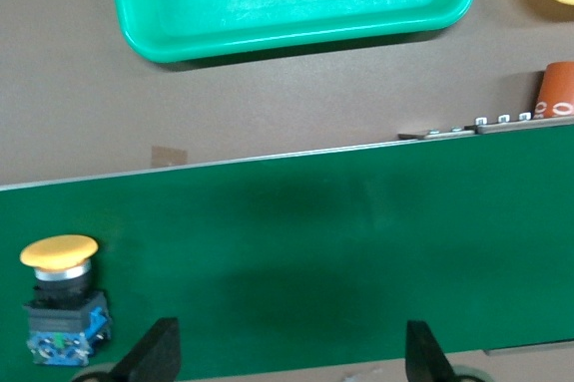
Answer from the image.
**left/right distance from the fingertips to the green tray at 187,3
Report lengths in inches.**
3.5 inches left

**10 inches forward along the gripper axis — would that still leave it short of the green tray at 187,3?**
no

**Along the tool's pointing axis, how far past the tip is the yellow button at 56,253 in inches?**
approximately 2.8 inches

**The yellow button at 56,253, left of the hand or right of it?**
left

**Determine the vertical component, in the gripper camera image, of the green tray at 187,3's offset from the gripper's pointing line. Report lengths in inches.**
7.3 inches up

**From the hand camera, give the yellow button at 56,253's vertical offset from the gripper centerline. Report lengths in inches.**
0.5 inches up

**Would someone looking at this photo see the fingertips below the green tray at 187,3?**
yes

